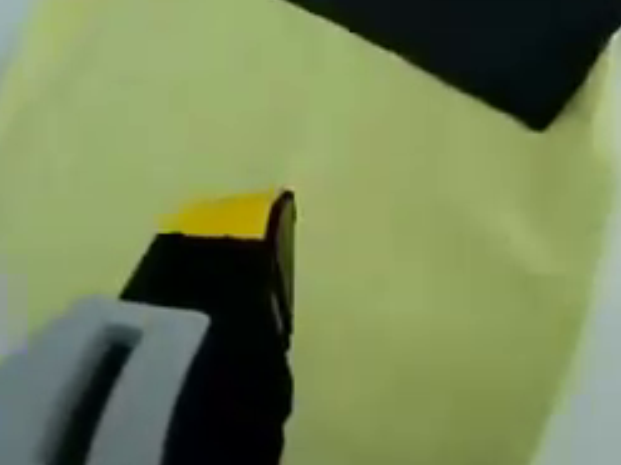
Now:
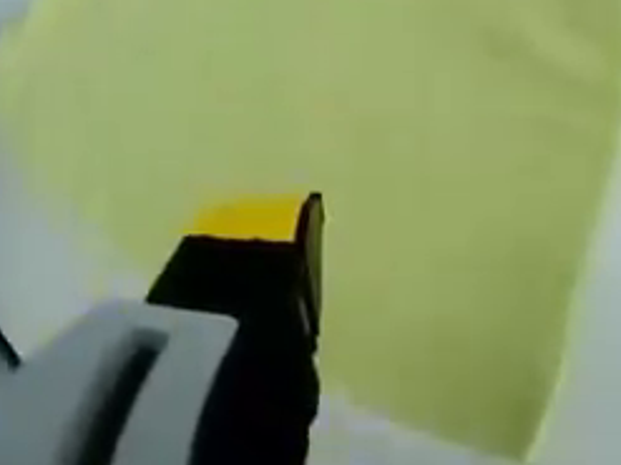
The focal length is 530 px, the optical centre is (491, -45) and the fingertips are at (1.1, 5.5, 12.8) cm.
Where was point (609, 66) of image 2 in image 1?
[580, 267]
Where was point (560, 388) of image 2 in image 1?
out of view
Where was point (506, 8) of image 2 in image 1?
[474, 191]
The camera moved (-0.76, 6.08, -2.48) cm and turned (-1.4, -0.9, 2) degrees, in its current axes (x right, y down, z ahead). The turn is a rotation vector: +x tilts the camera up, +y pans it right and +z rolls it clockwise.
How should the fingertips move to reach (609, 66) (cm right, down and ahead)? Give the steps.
In image 1: (580, 267)
Lens distortion: too large to triangulate
Depth by eye: about 18.1 cm
Right of the camera: about 4.2 cm
Down from the camera: about 3.9 cm
Offset = (right, down, depth) - fingertips = (4.2, 3.9, 18.1) - (1.1, 5.5, 12.8) = (3.1, -1.6, 5.3) cm
Is that point where the fingertips would close? no
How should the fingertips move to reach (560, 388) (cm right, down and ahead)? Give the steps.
In image 1: out of view, so can't triangulate
Depth by eye: about 11.6 cm
Right of the camera: about 2.0 cm
Down from the camera: about 12.7 cm
Offset = (right, down, depth) - fingertips = (2.0, 12.7, 11.6) - (1.1, 5.5, 12.8) = (0.9, 7.2, -1.2) cm
Is that point where the fingertips would close? no
